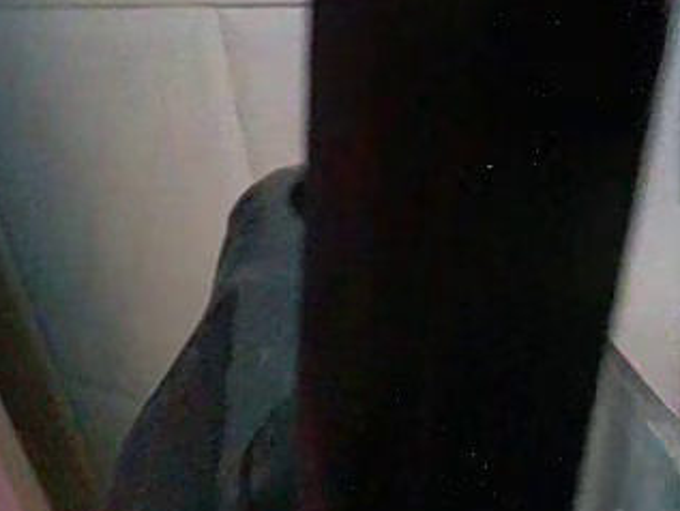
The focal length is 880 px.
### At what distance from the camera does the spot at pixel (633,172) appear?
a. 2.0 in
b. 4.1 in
a

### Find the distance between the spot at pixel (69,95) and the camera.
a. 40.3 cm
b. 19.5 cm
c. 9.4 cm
a

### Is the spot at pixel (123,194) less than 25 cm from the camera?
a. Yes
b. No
b

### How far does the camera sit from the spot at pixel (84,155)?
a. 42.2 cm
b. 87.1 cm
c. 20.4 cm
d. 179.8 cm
a

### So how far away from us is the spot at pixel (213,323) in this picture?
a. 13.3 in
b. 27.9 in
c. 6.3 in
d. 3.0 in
d

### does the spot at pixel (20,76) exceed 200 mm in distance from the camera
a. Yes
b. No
a

